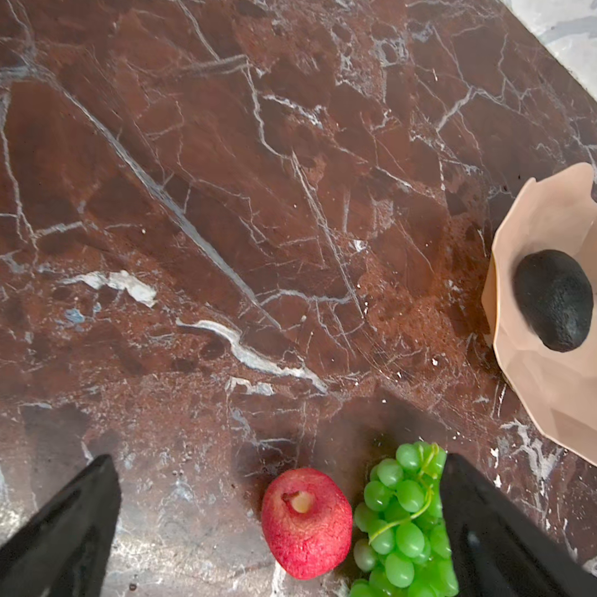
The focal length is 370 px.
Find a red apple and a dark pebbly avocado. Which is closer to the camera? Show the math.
Red apple: pixel (304, 503), depth ~ 23.0 cm
Dark pebbly avocado: pixel (552, 286), depth ~ 34.6 cm
Comparison: 23.0 < 34.6
Closer to the camera: red apple
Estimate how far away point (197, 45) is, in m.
0.285
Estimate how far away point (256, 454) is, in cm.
26.4
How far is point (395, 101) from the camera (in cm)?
36.0
